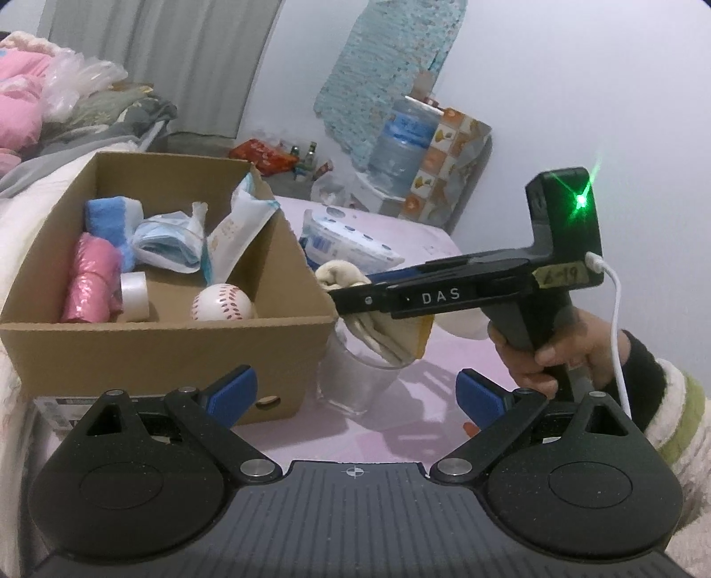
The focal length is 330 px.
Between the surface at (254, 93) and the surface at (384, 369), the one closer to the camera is the surface at (384, 369).
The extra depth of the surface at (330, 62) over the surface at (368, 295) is 79 inches.
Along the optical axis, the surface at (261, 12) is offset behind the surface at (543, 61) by 42 inches.
